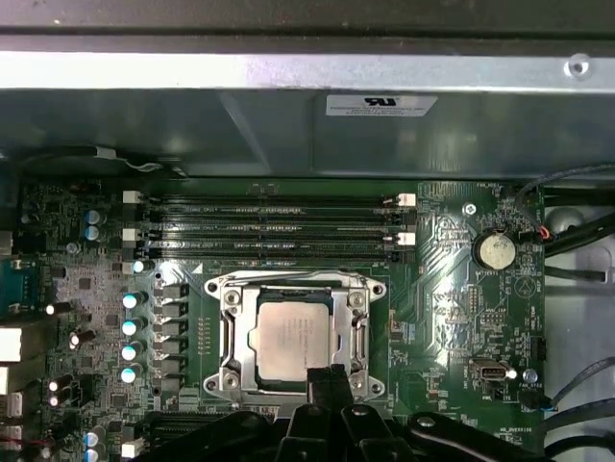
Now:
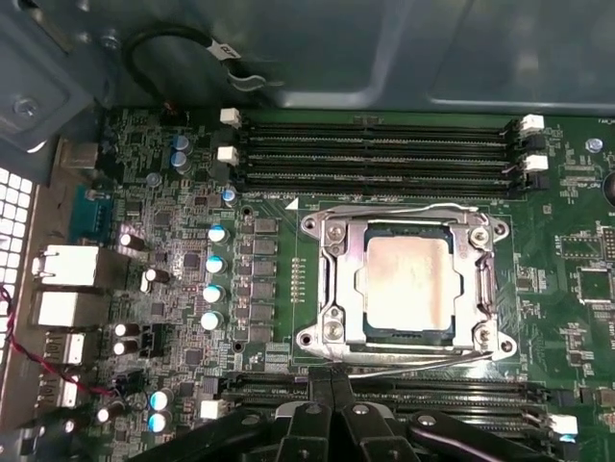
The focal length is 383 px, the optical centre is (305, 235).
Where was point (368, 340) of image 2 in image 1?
[259, 387]
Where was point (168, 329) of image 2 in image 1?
[97, 379]
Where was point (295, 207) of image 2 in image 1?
[200, 271]
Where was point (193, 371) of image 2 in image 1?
[120, 411]
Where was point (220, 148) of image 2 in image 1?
[124, 230]
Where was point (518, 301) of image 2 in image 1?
[389, 351]
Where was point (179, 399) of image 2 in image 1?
[110, 434]
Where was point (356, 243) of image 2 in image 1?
[250, 307]
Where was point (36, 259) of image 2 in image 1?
out of view
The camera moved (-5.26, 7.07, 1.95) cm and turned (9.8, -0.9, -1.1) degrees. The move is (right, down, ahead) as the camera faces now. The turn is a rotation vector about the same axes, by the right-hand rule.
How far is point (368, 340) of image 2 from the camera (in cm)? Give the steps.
Same point in image 1: (259, 387)
Lens distortion: small
With the camera's turn undone = (259, 387) rotated by (-9.8, 0.9, 1.1) degrees = (257, 468)
Disparity in y = 468 - 340 = 128 px
Pixels from centre = 468 - 235 = 233 px
Depth = (focal length * move down - pixels from centre * move ahead) / disparity = (383 * 7.07 - 233 * 1.95) / 128 = (2707.81 - 454.35) / 128 = 2253.46 / 128 = 17.6 cm
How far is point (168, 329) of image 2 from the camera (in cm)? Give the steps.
Same point in image 1: (97, 379)
Lens distortion: small
With the camera's turn undone = (97, 379) rotated by (-9.8, 0.9, 1.1) degrees = (84, 454)
Disparity in y = 454 - 329 = 125 px
Pixels from centre = 454 - 235 = 219 px
Depth = (focal length * move down - pixels from centre * move ahead) / disparity = (383 * 7.07 - 219 * 1.95) / 125 = (2707.81 - 427.05) / 125 = 2280.76 / 125 = 18.2 cm
